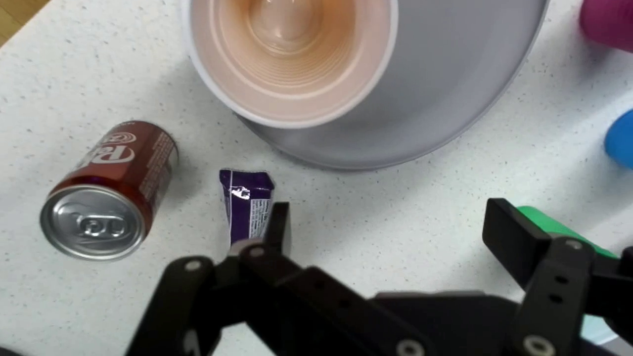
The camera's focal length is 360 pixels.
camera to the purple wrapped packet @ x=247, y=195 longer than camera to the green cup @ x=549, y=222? No.
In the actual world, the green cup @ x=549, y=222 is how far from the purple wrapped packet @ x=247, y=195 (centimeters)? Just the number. 29.7
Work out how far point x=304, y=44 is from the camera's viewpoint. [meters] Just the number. 0.272
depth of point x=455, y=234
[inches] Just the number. 15.5
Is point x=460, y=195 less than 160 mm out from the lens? No.
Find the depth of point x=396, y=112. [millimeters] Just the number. 311
